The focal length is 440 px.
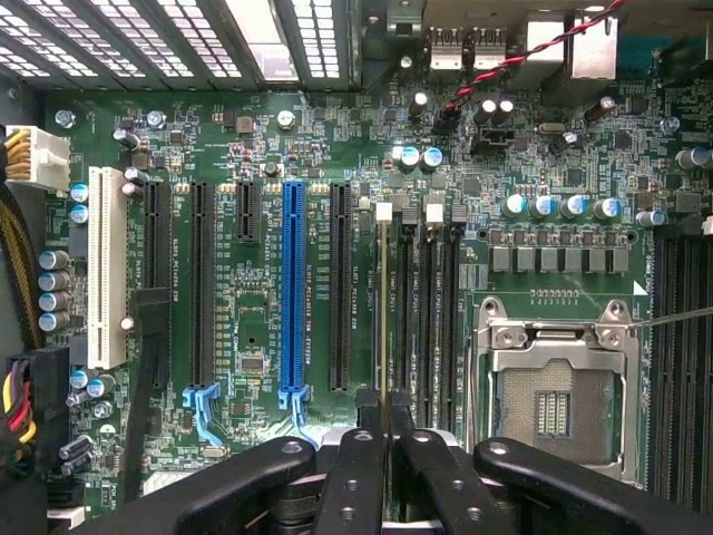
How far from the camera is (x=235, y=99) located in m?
0.198

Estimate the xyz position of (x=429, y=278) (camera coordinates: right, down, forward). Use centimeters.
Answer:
(3.3, 0.2, 19.6)

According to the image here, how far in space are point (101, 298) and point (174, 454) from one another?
7.8 cm

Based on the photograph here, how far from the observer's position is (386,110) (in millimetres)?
197

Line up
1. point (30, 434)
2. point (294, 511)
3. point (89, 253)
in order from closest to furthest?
1. point (294, 511)
2. point (30, 434)
3. point (89, 253)

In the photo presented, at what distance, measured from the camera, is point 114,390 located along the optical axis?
20.1 cm

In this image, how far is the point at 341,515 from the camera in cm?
7.3

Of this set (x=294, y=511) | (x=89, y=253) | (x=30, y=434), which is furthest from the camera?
(x=89, y=253)

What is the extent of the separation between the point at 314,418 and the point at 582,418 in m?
0.120

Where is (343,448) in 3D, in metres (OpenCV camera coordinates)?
(-0.003, 0.041, 0.103)

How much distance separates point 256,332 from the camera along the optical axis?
0.200 m

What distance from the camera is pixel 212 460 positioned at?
0.201 meters

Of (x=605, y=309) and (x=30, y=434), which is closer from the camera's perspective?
(x=30, y=434)

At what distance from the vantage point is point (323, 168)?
7.80 inches

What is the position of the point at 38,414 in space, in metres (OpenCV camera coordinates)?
(-0.130, 0.058, 0.178)

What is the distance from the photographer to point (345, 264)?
0.630 feet

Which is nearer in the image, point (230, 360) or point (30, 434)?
point (30, 434)

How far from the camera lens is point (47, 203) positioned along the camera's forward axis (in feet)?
0.655

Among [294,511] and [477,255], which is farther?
[477,255]

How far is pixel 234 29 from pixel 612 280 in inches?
7.31

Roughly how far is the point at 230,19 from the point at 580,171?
15.6cm

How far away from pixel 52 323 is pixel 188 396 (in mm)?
71

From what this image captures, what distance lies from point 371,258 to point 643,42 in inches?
5.74
